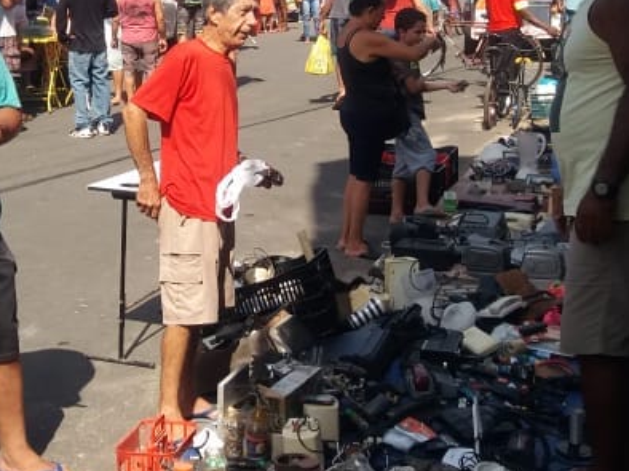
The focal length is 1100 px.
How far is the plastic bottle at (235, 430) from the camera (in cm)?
467.6
